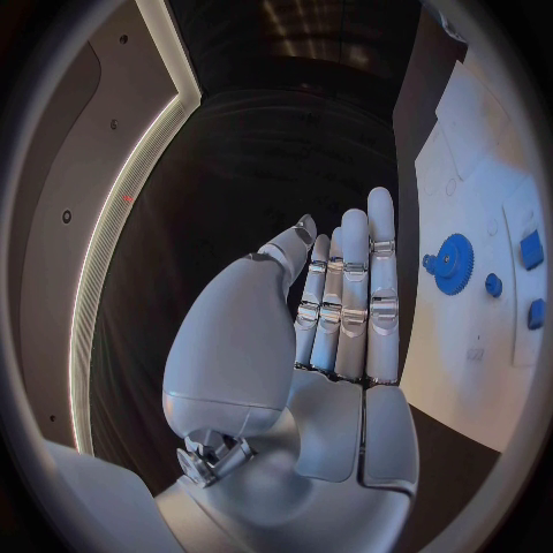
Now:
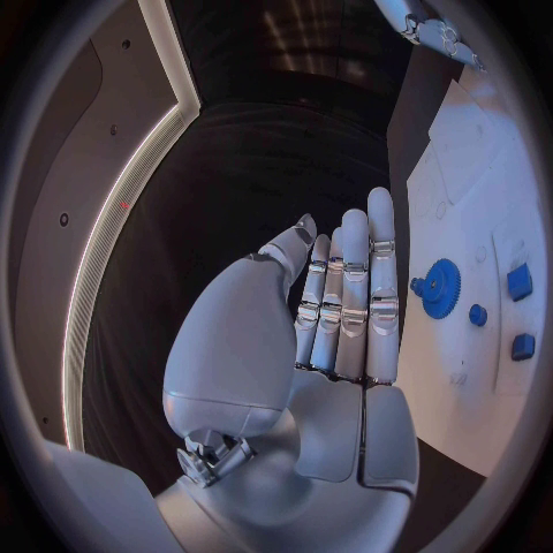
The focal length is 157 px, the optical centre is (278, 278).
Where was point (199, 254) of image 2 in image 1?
[204, 242]
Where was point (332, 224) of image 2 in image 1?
[338, 207]
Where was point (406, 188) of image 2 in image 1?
[414, 168]
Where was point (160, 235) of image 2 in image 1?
[164, 226]
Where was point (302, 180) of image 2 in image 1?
[307, 164]
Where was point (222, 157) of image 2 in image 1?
[225, 145]
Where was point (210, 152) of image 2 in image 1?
[212, 141]
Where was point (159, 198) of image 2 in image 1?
[162, 190]
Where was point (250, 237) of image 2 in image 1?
[255, 223]
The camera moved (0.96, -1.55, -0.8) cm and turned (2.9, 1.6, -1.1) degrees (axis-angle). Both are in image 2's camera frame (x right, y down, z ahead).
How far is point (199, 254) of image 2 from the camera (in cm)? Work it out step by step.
In image 1: (204, 242)
Lens distortion: too large to triangulate
Depth ≈ 66.6 cm
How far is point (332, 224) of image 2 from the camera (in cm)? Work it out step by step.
In image 1: (338, 207)
Lens distortion: too large to triangulate
Depth ≈ 63.0 cm
